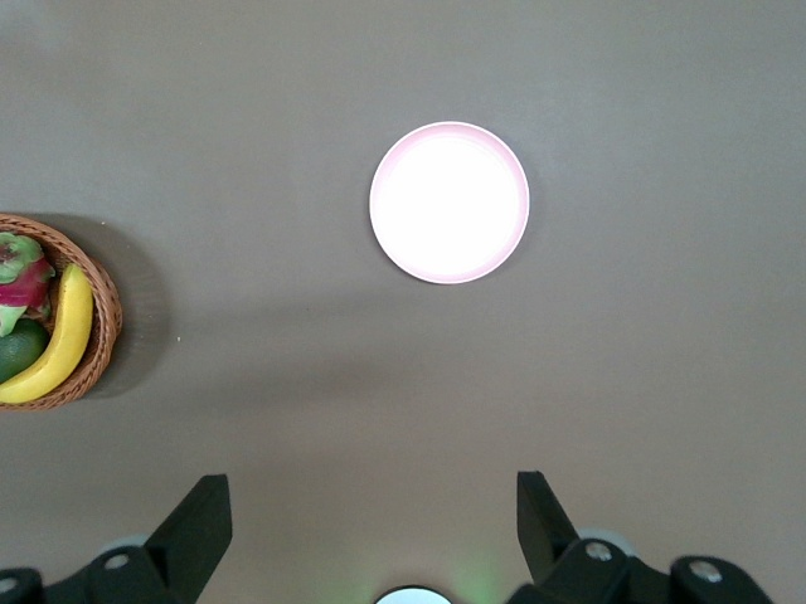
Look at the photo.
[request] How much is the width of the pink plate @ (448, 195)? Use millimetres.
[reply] Probably around 193 millimetres.
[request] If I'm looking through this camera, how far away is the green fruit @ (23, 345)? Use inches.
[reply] It's about 23.4 inches away.
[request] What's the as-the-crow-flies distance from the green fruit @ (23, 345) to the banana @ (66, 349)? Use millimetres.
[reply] Approximately 51 millimetres.
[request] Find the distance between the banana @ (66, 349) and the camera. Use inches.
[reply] About 23.5 inches from the camera.
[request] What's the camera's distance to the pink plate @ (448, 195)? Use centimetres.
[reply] Depth: 60.3 centimetres.
